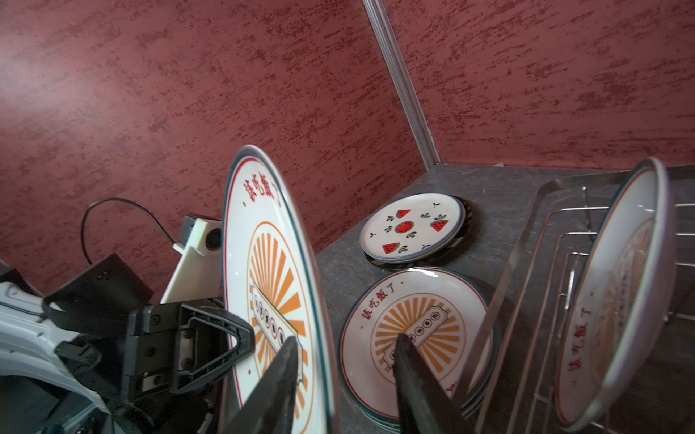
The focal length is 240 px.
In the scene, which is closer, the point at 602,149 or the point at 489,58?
the point at 602,149

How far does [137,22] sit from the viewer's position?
1.663 feet

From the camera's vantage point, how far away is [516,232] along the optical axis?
0.39 meters

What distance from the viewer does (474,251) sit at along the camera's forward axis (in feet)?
1.33

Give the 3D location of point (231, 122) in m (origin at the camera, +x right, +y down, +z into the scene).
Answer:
(-0.274, -0.203, 0.600)

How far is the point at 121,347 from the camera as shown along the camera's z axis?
26.4 centimetres

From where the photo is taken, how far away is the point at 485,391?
23.4 cm

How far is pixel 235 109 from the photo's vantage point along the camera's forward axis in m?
0.60

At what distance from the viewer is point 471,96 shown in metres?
0.57

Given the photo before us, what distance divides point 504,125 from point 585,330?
0.45 metres

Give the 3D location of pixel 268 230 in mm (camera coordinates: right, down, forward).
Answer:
(-46, 11, 150)

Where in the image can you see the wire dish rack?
(527, 281)

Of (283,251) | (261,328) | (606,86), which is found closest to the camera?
(283,251)

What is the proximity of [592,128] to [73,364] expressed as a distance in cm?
77.2

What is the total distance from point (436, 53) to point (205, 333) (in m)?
0.68

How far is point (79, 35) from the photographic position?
480mm

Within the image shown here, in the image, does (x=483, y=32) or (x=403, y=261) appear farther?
(x=483, y=32)

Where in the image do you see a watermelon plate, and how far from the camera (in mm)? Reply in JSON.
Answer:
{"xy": [409, 225], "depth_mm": 503}

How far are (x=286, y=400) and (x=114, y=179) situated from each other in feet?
2.25
